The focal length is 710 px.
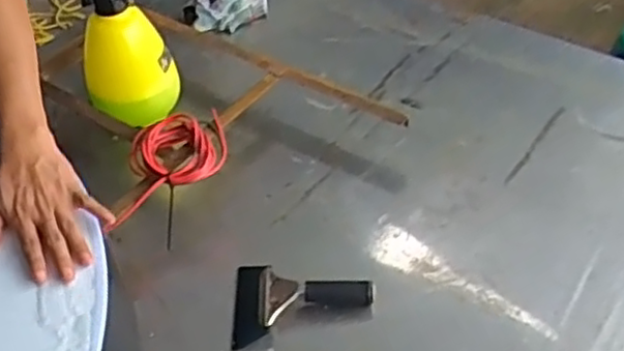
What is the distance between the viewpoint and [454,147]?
1.126 meters

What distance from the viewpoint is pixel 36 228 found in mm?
785

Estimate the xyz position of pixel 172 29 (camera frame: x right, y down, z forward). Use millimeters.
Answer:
(-244, -255, 1258)

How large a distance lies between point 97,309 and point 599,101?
2.818 feet

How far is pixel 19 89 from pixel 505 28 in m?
0.853

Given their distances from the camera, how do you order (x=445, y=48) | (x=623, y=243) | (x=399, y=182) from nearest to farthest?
(x=623, y=243) → (x=399, y=182) → (x=445, y=48)

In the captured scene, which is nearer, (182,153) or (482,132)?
(182,153)

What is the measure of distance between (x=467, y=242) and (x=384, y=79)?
0.385m

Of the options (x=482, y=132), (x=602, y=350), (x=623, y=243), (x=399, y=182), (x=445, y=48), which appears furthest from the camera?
(x=445, y=48)

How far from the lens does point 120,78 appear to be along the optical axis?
109.2 centimetres

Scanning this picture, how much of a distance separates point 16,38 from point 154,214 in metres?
0.314

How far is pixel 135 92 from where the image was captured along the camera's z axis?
1108 mm

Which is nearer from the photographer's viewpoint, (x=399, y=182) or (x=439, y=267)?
(x=439, y=267)

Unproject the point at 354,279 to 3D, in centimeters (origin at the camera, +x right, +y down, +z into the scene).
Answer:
(5.4, 13.1, 89.7)

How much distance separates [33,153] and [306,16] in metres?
0.733

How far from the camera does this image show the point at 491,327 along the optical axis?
0.853 m

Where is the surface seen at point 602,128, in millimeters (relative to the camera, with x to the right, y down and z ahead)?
(470, -75, 1149)

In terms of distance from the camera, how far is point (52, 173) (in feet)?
2.695

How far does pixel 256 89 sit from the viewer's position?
3.730 feet

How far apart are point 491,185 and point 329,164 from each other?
9.59 inches

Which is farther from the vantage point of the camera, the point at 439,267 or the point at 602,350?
the point at 439,267

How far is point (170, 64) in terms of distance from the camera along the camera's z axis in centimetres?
113.5

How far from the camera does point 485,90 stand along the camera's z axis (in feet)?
4.044
